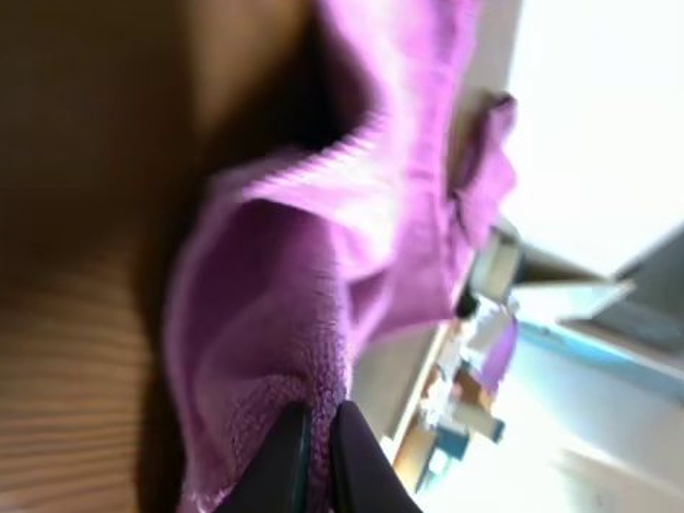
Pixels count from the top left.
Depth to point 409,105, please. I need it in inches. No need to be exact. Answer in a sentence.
Along the camera's viewing axis, point 409,105 is 8 in out.
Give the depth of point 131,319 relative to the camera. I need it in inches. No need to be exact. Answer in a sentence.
The range from the camera to point 131,319 is 5 in.
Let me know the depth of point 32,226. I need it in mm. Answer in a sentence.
Looking through the camera, point 32,226 is about 85 mm away.
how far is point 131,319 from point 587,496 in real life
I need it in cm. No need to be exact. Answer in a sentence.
A string stretched from point 587,496 to point 131,319 would measure 361 cm.
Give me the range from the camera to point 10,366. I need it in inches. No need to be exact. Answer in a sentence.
Point 10,366 is at a depth of 4 in.
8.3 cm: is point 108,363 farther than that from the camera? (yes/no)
yes
